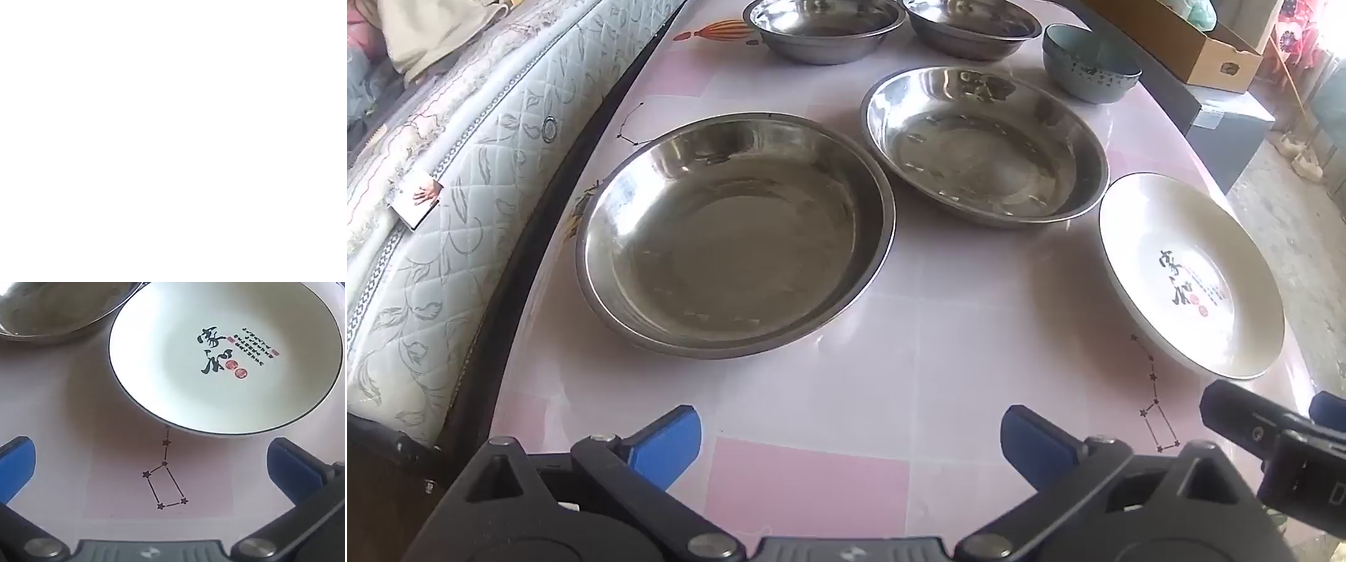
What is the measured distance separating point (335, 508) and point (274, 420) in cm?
17.6

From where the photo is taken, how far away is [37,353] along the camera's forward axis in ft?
1.06

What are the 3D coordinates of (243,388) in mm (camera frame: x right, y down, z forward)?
(54, -25, 273)

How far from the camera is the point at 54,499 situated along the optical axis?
0.810 ft

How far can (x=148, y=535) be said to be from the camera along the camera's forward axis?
0.755ft

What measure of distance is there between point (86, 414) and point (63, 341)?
82 millimetres

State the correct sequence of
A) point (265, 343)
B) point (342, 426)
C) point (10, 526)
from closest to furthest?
point (10, 526) → point (342, 426) → point (265, 343)

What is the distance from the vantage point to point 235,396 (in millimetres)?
270

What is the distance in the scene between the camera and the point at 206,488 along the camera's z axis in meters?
0.24

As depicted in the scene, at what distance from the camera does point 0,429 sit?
28.2cm

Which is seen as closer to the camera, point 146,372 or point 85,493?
point 85,493

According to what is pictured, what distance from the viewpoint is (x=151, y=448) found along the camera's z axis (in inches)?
10.36

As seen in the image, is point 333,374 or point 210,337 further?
point 210,337

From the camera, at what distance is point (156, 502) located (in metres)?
0.24

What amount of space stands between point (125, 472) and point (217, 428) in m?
0.07

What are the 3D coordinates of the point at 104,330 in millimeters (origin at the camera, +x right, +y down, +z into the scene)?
(-63, -85, 330)

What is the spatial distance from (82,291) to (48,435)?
0.18 metres

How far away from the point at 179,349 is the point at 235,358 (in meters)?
0.05

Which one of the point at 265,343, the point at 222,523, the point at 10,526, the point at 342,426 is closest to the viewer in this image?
the point at 10,526

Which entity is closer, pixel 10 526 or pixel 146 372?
pixel 10 526

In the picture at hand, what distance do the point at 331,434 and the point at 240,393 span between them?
78mm

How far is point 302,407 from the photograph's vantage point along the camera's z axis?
242 mm

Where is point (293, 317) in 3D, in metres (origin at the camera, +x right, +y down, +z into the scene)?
(0.106, -0.088, 0.296)
